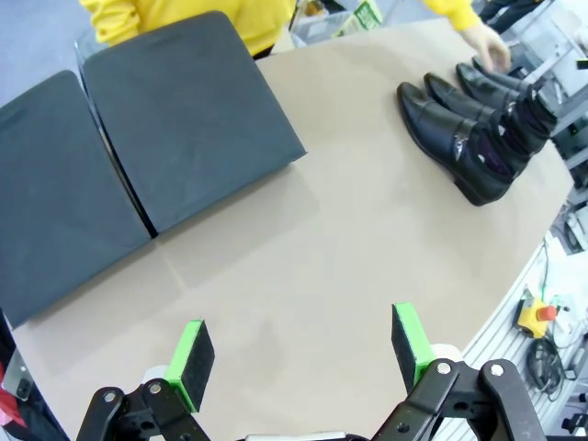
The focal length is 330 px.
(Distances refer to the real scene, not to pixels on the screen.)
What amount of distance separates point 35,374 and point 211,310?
268 mm

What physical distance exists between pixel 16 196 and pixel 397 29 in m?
0.804

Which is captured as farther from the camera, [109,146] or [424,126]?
[424,126]

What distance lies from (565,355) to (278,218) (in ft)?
2.957

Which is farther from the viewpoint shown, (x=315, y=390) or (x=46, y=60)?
(x=46, y=60)

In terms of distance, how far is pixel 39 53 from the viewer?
1.267 metres

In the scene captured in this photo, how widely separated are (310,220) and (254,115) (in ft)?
0.540

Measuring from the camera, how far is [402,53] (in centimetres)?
64.1

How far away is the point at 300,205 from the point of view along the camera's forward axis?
47.3 centimetres

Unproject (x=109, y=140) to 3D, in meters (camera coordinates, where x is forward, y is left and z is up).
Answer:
(0.343, 0.218, 0.101)

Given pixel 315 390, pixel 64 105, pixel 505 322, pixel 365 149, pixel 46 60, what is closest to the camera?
pixel 64 105

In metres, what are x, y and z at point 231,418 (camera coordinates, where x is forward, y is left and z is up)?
(0.364, 0.078, -0.240)

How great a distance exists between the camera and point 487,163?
0.496 meters

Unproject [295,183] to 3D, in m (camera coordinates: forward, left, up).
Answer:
(0.481, -0.001, 0.061)

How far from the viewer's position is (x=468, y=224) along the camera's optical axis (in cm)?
54.1

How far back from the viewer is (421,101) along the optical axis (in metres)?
0.548

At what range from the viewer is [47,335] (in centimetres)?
33.2

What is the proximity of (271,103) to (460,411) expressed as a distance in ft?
1.332

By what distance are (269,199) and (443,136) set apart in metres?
0.318

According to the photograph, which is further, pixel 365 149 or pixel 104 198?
pixel 365 149

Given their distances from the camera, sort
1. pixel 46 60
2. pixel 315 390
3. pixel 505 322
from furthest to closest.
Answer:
pixel 46 60 > pixel 505 322 > pixel 315 390

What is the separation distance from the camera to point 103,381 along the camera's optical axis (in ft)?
1.106

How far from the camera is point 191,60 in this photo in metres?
0.380
